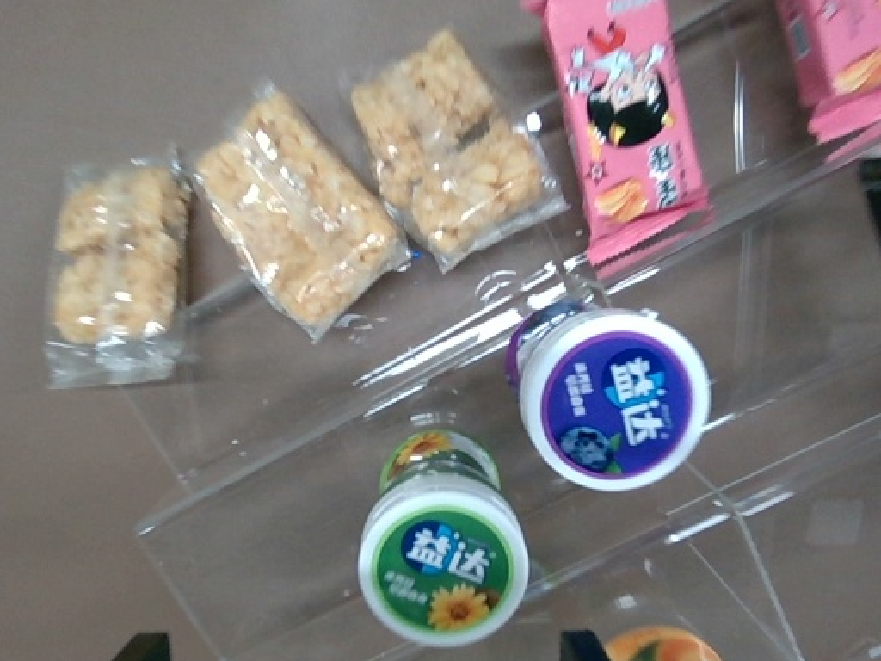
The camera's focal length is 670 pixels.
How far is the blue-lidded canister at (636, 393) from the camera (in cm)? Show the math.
Actual size ≈ 5.7 cm
Edges: (520, 414), (710, 381)
Apparent size = sqrt((710 - 520)^2 + (414 - 381)^2) = 193 px
Depth = focal length * actual size / apparent size = 670 * 5.7 / 193 = 19.8 cm
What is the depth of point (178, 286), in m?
0.341
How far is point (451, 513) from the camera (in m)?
0.208
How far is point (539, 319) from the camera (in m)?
0.261
